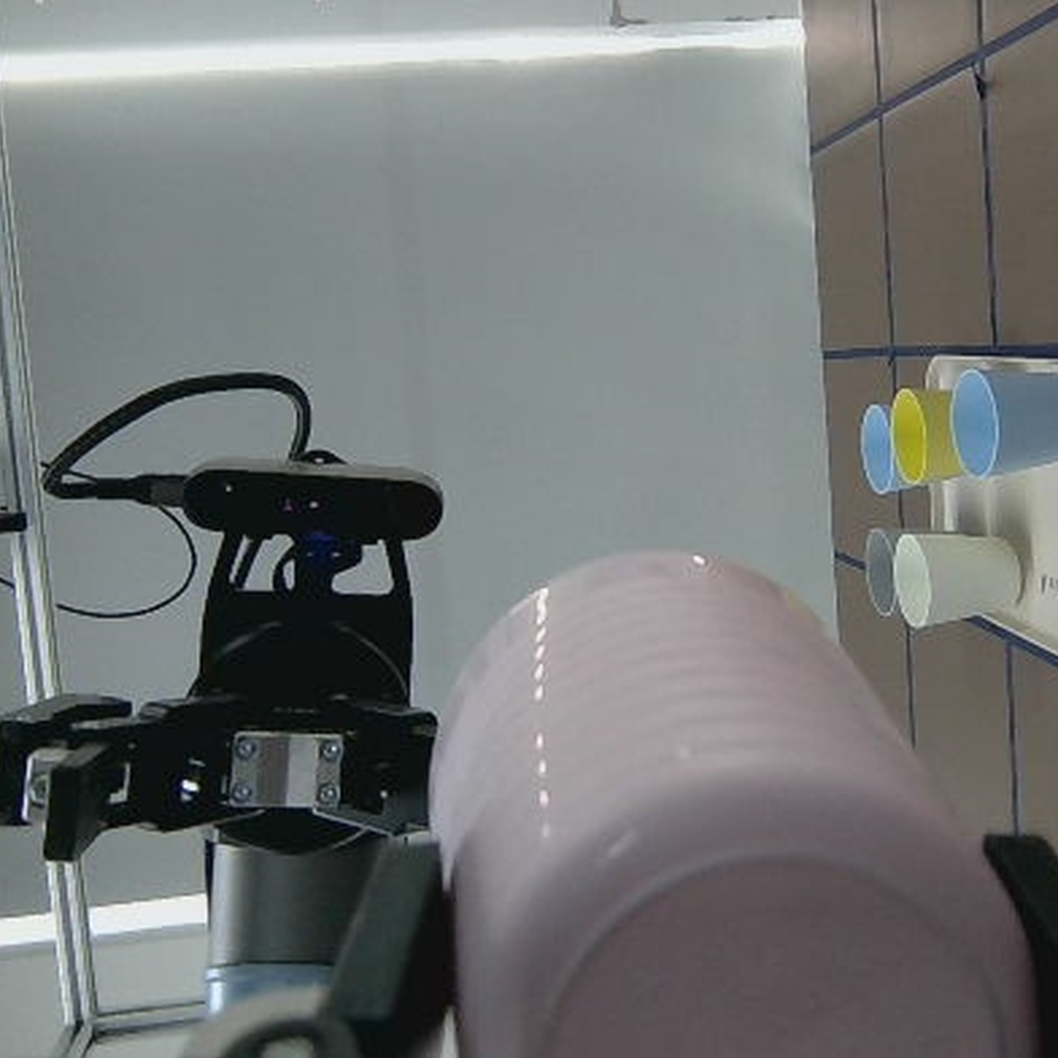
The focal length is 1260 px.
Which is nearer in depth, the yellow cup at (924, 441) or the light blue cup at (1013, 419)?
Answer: I'd say the light blue cup.
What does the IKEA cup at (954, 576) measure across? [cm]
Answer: Best guess: 6.7 centimeters.
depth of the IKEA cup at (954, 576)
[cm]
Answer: Around 99.5 centimeters.
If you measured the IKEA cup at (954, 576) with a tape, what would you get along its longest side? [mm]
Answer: Probably 100 millimeters.
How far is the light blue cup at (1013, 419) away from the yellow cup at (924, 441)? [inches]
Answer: roughly 5.6 inches
